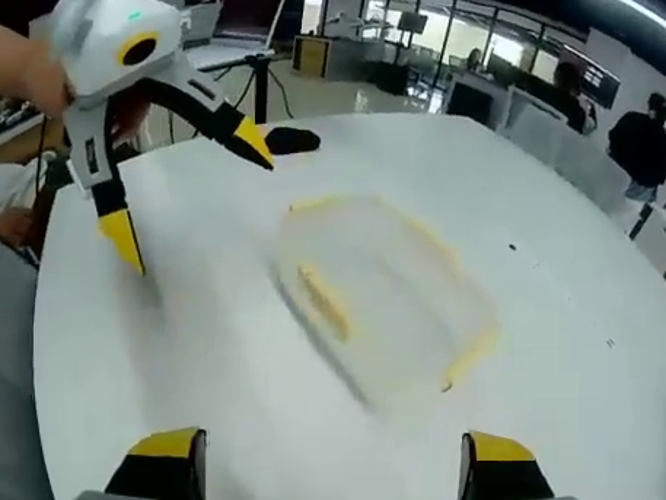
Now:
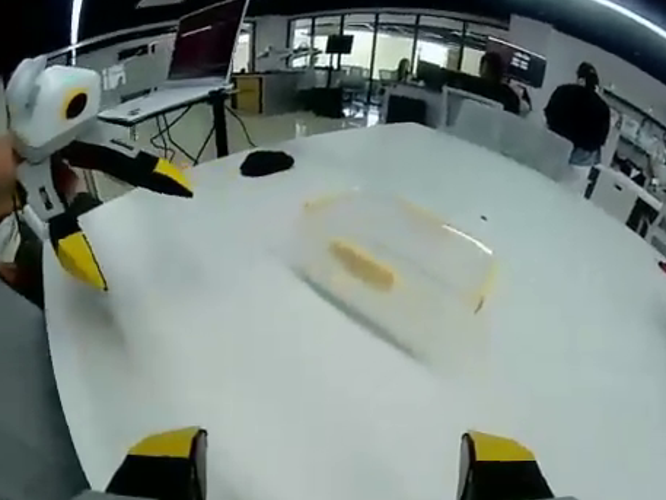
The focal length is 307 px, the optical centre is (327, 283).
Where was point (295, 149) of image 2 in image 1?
[334, 127]
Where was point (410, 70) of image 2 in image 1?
[480, 62]
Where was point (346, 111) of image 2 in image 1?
[410, 90]
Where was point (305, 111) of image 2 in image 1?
[368, 83]
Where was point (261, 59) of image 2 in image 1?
[331, 24]
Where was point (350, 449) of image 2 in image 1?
[265, 490]
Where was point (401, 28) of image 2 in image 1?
[478, 18]
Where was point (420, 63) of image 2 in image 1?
[492, 56]
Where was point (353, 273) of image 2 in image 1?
[318, 306]
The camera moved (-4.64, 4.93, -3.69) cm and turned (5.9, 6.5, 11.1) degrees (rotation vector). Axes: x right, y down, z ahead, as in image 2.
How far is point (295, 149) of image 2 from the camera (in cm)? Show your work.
Same point in image 1: (334, 127)
Lens distortion: too large to triangulate
Depth ≈ 64.1 cm
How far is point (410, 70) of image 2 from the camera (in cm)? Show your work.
Same point in image 1: (480, 62)
Lens distortion: too large to triangulate
Depth ≈ 380.9 cm
